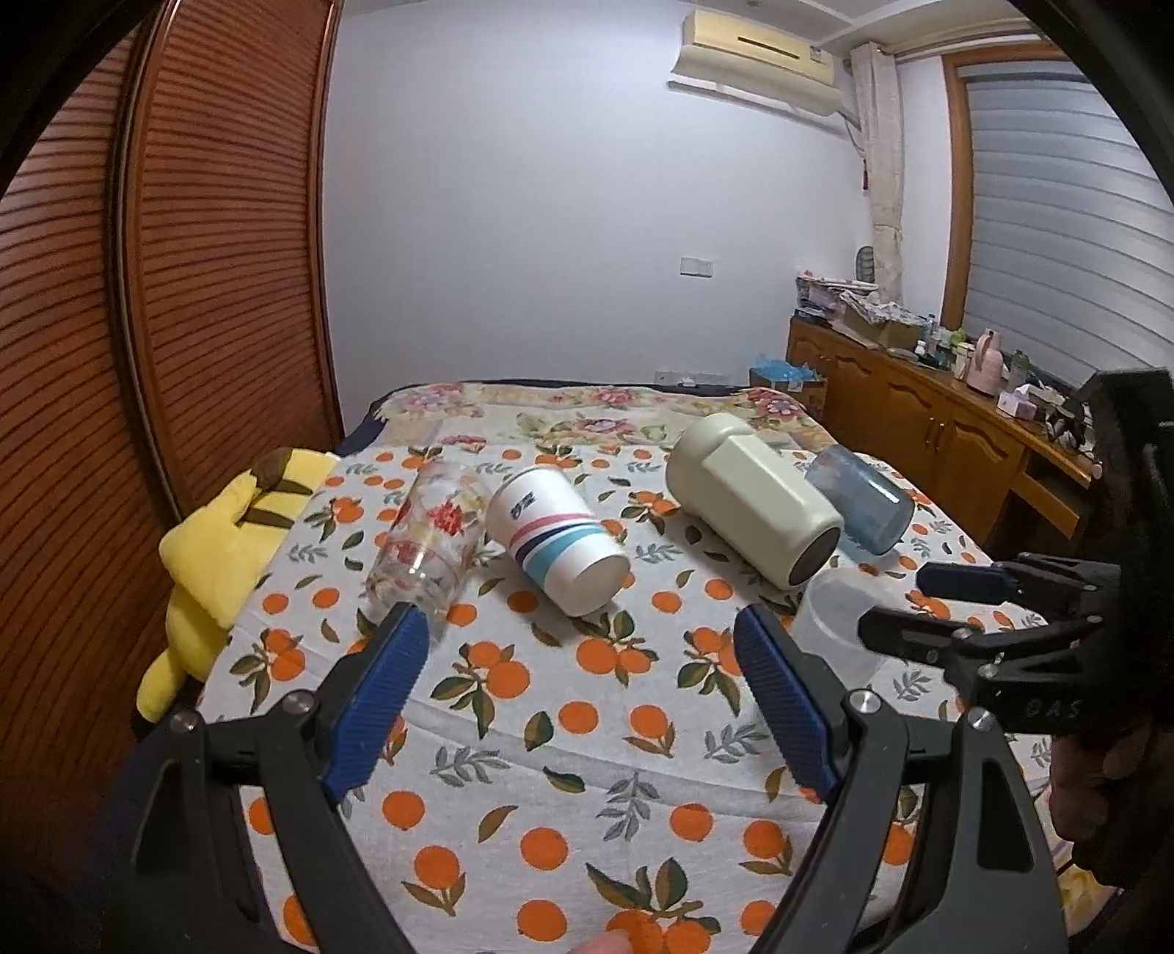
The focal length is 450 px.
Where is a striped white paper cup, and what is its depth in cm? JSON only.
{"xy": [554, 536], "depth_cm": 26.3}
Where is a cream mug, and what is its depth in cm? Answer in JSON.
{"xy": [756, 495], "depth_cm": 29.5}
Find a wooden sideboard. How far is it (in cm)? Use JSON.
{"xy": [917, 411], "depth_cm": 131.4}
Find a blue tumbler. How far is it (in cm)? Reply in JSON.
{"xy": [862, 506], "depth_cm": 33.3}
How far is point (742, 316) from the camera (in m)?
2.143
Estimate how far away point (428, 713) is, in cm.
20.4
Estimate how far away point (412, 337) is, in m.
2.025
